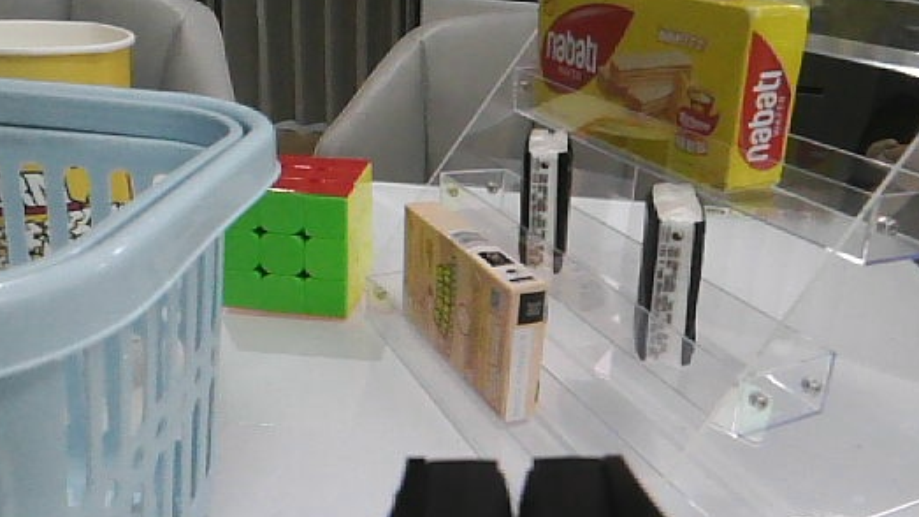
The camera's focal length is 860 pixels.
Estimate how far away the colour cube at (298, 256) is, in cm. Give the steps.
True size ~ 11.4 cm
Opposite edges: (298, 157), (298, 313)
Size in pixels = 313 - 157 = 156 px
Depth = focal length * true size / size in pixels = 860 * 11.4 / 156 = 62.8 cm
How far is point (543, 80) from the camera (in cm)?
57.3
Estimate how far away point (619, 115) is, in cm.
50.4
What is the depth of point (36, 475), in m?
0.227
